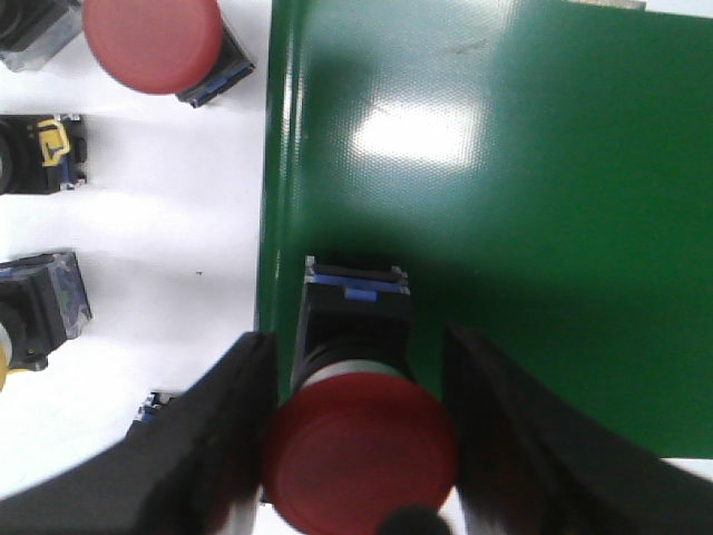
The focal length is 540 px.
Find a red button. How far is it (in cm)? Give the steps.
Position in the image: (360, 446)
Edge pixels: (263, 453), (456, 453)
Apparent size = 456 - 263 = 193 px
Actual size ≈ 3.8 cm
Distance = focal length · actual size / apparent size = 540 · 3.8 / 193 = 10.6 cm
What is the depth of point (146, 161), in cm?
23.4
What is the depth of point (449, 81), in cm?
16.7
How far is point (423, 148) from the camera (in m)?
0.17
